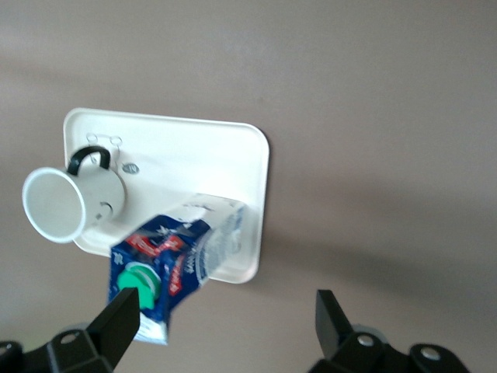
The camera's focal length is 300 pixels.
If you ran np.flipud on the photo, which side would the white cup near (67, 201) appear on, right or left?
left
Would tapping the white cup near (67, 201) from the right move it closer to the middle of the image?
no
